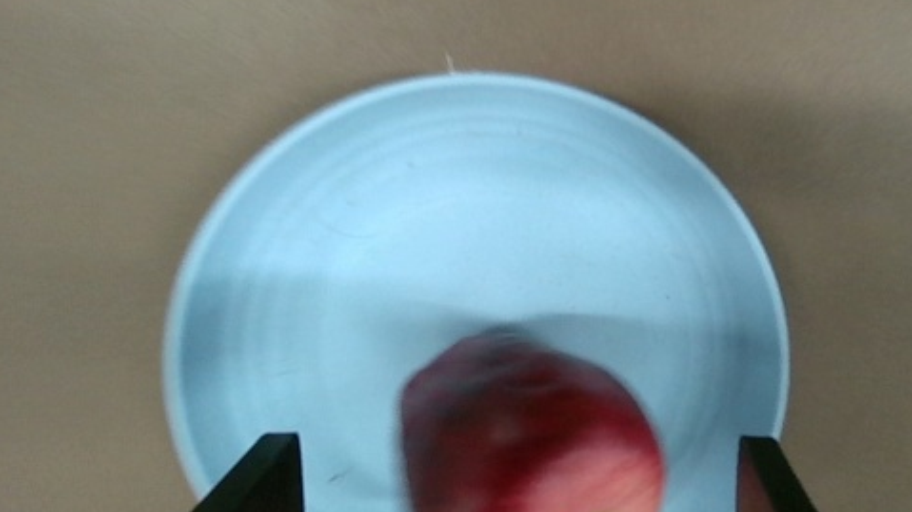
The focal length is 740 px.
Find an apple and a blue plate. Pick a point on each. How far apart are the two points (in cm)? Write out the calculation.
Apple: at (532, 450), depth ≈ 19.4 cm
Blue plate: at (435, 210), depth ≈ 24.9 cm
Gap in the image plane ≈ 7.2 cm
Depth gap = 24.9 − 19.4 = 5.5 cm
Distance = √(gap in the image plane² + depth gap²) = √(7.2² + 5.5²) = 9.1 cm
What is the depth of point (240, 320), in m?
0.242
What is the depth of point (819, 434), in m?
0.280
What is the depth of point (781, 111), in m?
0.255
